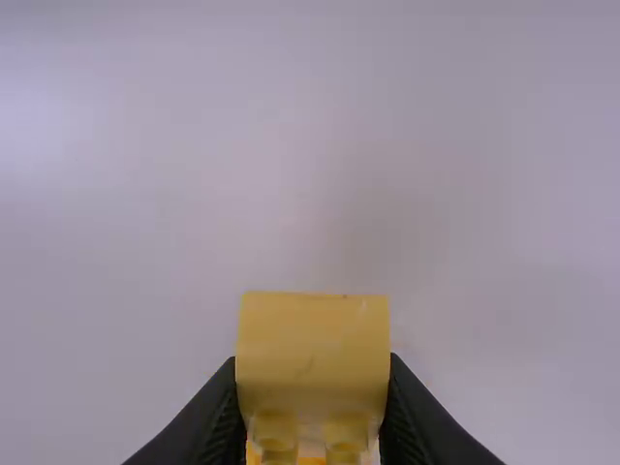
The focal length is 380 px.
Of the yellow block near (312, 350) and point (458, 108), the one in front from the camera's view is the yellow block near (312, 350).
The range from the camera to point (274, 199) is 17.9 cm.
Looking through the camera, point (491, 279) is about 17.5 cm away.
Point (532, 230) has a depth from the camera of 17.0 cm.
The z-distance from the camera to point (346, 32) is 16.4 cm.
